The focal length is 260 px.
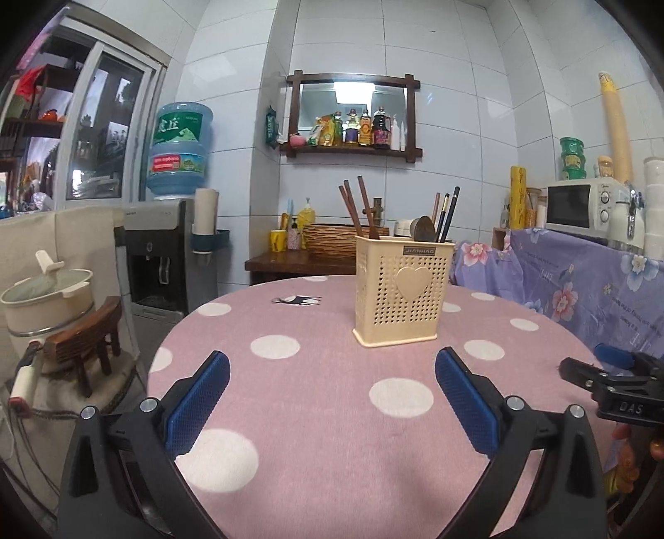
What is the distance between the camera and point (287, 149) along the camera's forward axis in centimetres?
124.6

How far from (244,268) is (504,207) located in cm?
149.3

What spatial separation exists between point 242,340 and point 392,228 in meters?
1.162

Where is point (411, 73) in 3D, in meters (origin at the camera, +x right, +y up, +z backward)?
(0.479, 1.243, -1.113)

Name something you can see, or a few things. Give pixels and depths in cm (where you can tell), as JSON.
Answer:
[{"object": "wicker basket", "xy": [332, 240], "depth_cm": 97.9}, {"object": "cream perforated utensil holder", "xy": [402, 290], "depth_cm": 34.4}, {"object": "dark spoon", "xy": [425, 228], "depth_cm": 37.6}, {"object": "water dispenser", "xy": [162, 248]}, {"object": "pot", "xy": [50, 294]}, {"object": "microwave", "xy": [581, 207]}]

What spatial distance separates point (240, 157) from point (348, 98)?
0.767 meters

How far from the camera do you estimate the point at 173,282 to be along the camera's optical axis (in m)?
0.807

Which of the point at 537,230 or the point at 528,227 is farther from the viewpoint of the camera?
the point at 528,227

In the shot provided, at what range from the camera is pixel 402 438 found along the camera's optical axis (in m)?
0.189

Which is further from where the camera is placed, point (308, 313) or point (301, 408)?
point (308, 313)

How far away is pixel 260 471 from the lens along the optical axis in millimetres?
148

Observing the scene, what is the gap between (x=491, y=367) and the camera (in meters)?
0.290

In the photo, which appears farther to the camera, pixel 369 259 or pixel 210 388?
pixel 369 259

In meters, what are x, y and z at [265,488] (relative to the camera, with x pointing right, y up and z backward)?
(-0.048, -0.152, -0.132)

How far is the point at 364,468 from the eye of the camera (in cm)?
15.7

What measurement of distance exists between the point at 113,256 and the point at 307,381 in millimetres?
978

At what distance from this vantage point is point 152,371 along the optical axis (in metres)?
0.244

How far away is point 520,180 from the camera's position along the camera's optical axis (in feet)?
3.329
